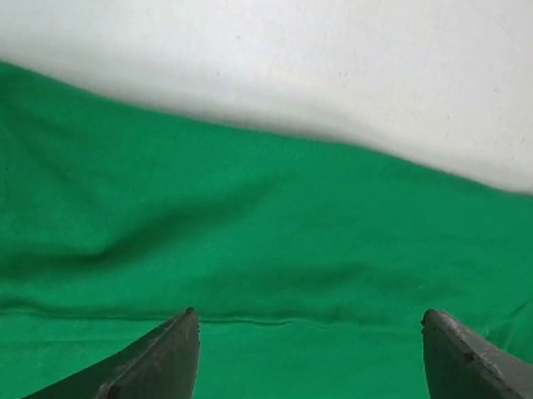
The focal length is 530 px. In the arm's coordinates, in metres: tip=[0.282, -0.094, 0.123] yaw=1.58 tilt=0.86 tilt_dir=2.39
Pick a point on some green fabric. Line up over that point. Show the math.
Green fabric: pixel (56, 217)
Where the gripper would land: (154, 242)
Offset right in the picture ≈ -0.038 m
Offset up in the picture ≈ 0.017 m
Picture right, in the arm's axes = (cos(yaw), sin(yaw)) = (cos(1.58), sin(1.58)) = (-0.009, 1.000)
Picture up, in the arm's axes = (-sin(yaw), cos(yaw)) = (-1.000, -0.009)
Move = offset right × picture right + offset up × picture up = -0.038 × (-0.009, 1.000) + 0.017 × (-1.000, -0.009) = (-0.017, -0.038) m
Goal = tip + move = (0.282, -0.094) + (-0.017, -0.038) = (0.265, -0.132) m
Length of the move = √((-0.017)² + (-0.038)²) = 0.042 m
Lined up before the move (within 0.02 m)? 0.042 ≥ 0.02, so no
